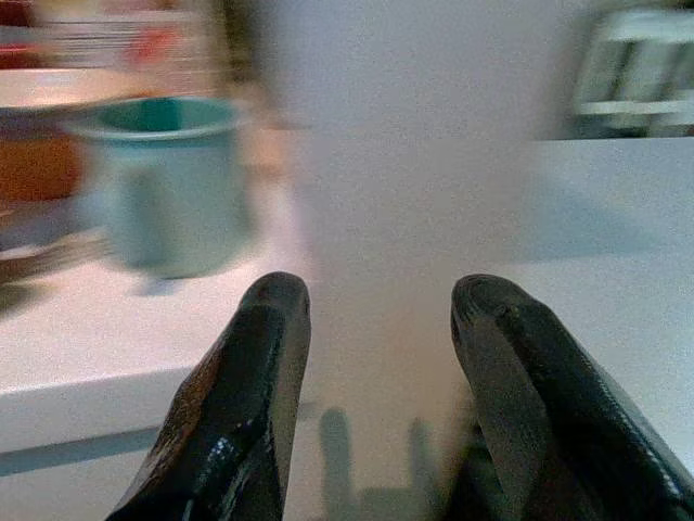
- Can you tell how far the mug at (172, 185) is from the camera? Roughly is fine.
- around 22 centimeters
- Say how much deeper pixel (445, 180) sits than pixel (279, 474). Roughly is fine.
- around 11 centimeters
- Depth estimate for pixel (303, 121), please. Roughly is fine.
- around 16 centimeters
- Determine the distance from pixel (445, 180) to pixel (428, 88). Roughly is fine.
- around 4 centimeters
- Quick one: pixel (396, 131) nearer the lens than pixel (43, 248)?
- yep
- Tell me the distance from the camera to pixel (428, 88). Roughly is fine.
- around 16 centimeters
- Quick one: depth of pixel (499, 446)? Roughly is fine.
- around 8 centimeters
- How far is the mug at (172, 185) located from pixel (396, 131)? Roughly is fine.
- around 12 centimeters
